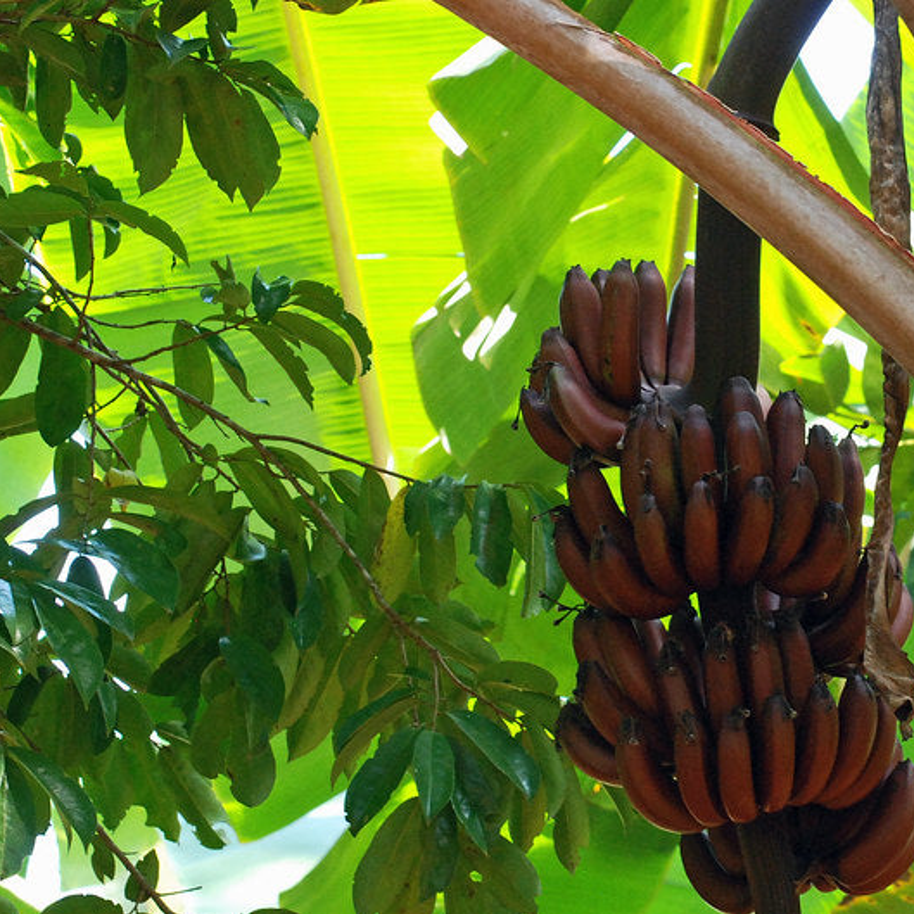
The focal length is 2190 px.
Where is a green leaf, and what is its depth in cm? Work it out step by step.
Pixel: (230, 135)
Endpoints: (194, 63), (261, 196)
Apparent size = √((261 - 194)² + (196 - 63)²) = 149 px
True size ≈ 15.6 cm
Distance from the camera = focal length × true size / apparent size = 2190 × 15.6 / 149 = 229.3 cm
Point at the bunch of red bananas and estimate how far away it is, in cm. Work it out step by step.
Pixel: (721, 602)
Endpoints: (600, 272), (823, 887)
Apparent size = √((823 - 600)² + (887 - 272)²) = 654 px
True size ≈ 66.1 cm
Distance from the camera = focal length × true size / apparent size = 2190 × 66.1 / 654 = 221.3 cm
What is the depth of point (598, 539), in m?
2.186
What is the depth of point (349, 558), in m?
2.425
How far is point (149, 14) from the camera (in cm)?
218.1
